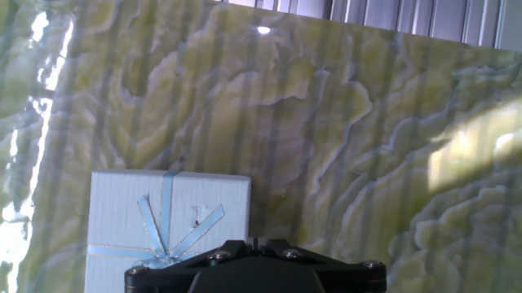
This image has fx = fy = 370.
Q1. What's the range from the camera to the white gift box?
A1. around 13.6 in

